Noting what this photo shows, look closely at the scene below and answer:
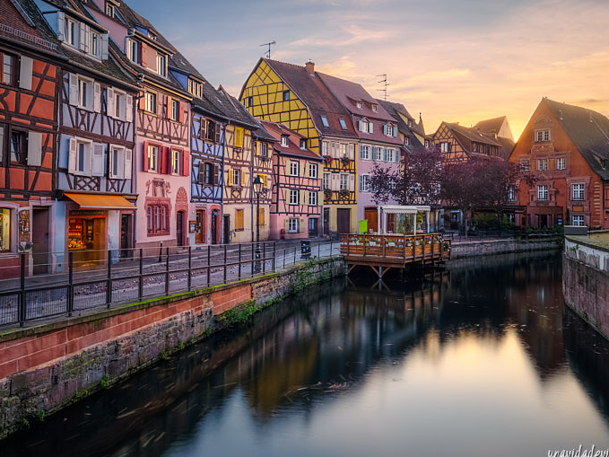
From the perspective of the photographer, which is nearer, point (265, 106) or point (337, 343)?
point (337, 343)

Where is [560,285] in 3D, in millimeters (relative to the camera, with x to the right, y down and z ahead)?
(14331, 3217, 29597)

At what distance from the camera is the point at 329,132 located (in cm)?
4548

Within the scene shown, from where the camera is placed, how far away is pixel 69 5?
809 inches

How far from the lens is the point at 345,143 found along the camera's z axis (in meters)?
46.9

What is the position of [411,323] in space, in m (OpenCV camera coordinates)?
(4.17, 3.71, 20.58)

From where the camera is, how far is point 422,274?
1281 inches

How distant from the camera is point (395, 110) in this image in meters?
60.7

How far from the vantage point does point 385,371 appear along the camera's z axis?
14.5m

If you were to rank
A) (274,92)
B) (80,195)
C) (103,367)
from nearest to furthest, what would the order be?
(103,367)
(80,195)
(274,92)

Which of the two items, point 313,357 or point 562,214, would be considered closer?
point 313,357

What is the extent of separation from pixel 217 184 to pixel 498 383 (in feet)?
69.2

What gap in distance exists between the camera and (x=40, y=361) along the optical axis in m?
9.29

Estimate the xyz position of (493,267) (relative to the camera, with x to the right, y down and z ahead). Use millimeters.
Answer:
(13793, 2809, 38435)

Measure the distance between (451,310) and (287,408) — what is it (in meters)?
13.5

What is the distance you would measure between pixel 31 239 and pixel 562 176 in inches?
2027

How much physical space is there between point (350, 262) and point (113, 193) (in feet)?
44.4

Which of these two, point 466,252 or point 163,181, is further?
point 466,252

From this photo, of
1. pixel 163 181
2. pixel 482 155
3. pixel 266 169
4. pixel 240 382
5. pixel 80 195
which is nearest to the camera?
pixel 240 382

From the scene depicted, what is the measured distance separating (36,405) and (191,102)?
20.8m

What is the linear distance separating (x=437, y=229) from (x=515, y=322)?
109 ft

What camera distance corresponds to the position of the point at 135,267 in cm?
1236

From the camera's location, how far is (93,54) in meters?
20.6
